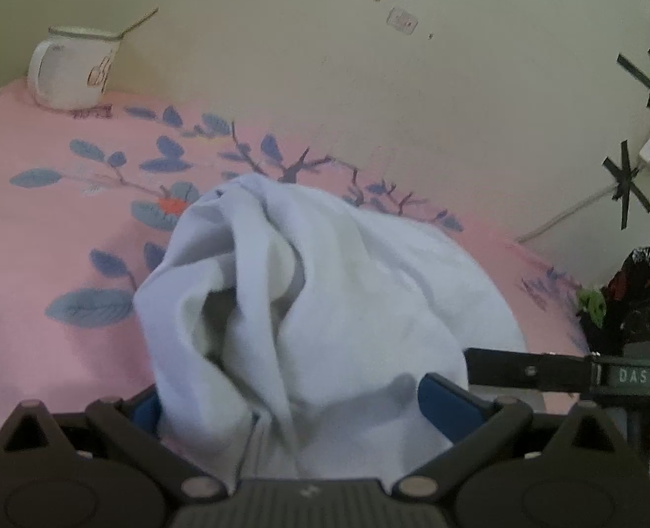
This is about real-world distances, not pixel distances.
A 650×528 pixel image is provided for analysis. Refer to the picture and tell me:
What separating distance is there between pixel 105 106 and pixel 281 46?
0.683ft

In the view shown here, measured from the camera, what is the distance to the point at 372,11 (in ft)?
1.12

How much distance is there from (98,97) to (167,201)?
20.3 cm

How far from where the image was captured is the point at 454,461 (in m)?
0.06

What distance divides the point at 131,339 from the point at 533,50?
536mm

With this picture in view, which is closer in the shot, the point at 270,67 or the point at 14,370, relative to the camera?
the point at 14,370

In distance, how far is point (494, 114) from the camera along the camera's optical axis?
0.43m

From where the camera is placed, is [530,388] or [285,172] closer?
[530,388]

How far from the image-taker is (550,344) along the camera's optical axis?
36.5 cm

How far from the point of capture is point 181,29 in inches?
13.13

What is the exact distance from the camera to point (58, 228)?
0.565ft

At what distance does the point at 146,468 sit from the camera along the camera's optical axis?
2.30 inches

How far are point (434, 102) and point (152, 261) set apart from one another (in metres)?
0.39

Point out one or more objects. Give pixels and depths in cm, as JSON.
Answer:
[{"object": "mug", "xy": [74, 72], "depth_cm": 26.3}, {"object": "pink bed", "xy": [5, 249], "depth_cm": 14.1}]

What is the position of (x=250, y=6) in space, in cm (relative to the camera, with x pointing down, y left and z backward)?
(-29.1, 7.9, -32.9)

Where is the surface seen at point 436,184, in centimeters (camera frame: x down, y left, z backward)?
(-11.4, -15.7, -49.2)

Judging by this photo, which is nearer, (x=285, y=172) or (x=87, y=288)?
(x=87, y=288)

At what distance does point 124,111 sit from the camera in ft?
1.08
